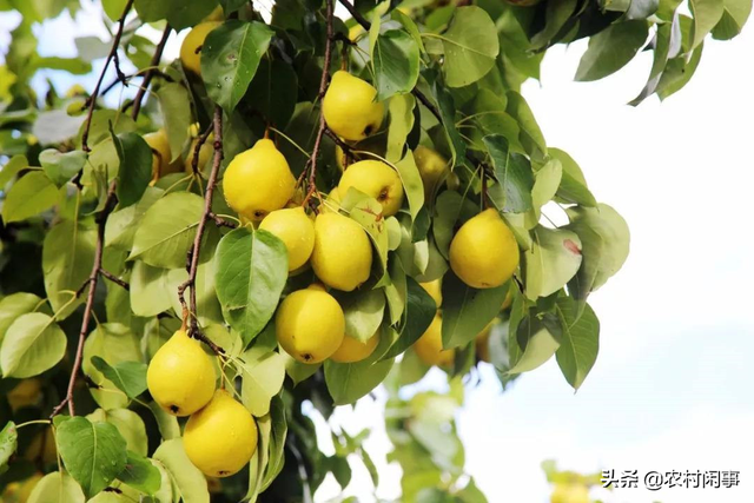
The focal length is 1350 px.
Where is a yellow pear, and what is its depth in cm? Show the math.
Location: (220, 436)
Edge pixels: (212, 476), (229, 394)
Span in the image = sqrt((229 - 212)^2 + (476 - 394)^2) = 84 px
Real span: about 7.0 cm
Depth = focal length * real span / span in the image = 1350 * 7.0 / 84 = 112.5 cm
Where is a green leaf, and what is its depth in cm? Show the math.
Location: (250, 278)
Edge pixels: (246, 343), (252, 230)
Span in the image = sqrt((252 - 246)^2 + (343 - 230)^2) = 113 px
Real span: about 9.0 cm
Depth = focal length * real span / span in the image = 1350 * 9.0 / 113 = 107.5 cm
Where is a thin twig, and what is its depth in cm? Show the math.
Location: (199, 237)
Edge pixels: (192, 336), (216, 105)
Span in the image = sqrt((216 - 192)^2 + (336 - 105)^2) = 232 px
Real span: about 19.4 cm
Depth = focal length * real span / span in the image = 1350 * 19.4 / 232 = 112.9 cm
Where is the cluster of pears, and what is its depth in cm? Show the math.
Location: (204, 406)
Edge pixels: (165, 343), (238, 470)
Span in the image = sqrt((238 - 165)^2 + (470 - 343)^2) = 146 px
Real span: about 12.1 cm
Depth = focal length * real span / span in the image = 1350 * 12.1 / 146 = 111.9 cm
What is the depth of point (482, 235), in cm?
119.4
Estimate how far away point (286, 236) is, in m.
1.083
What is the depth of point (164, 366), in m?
1.101
